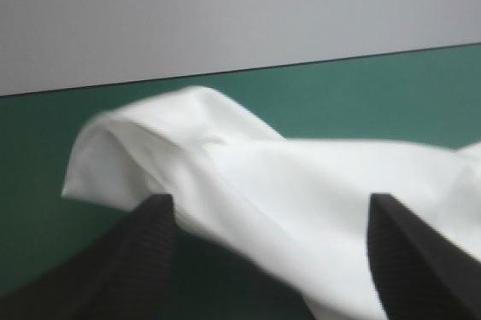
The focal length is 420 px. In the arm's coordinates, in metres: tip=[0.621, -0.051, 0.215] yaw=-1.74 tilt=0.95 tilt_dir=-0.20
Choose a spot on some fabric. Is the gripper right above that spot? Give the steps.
Fabric: at (282, 200)
Where the gripper would land: (269, 307)
Error right in the image ≈ 0.009 m
Error up in the image ≈ 0.059 m
Image right, in the arm's axes = (cos(yaw), sin(yaw)) = (cos(-1.74), sin(-1.74)) = (-0.168, -0.986)
Image up, in the arm's axes = (-sin(yaw), cos(yaw)) = (0.986, -0.168)
Move = error right × image right + error up × image up = 0.009 × (-0.168, -0.986) + 0.059 × (0.986, -0.168) = (0.057, -0.019) m
Goal = tip + move = (0.621, -0.051) + (0.057, -0.019) = (0.678, -0.070) m
Distance to move = √(0.057² + (-0.019)²) = 0.060 m
Lined up (within 0.02 m)? 0.060 ≥ 0.02, so no
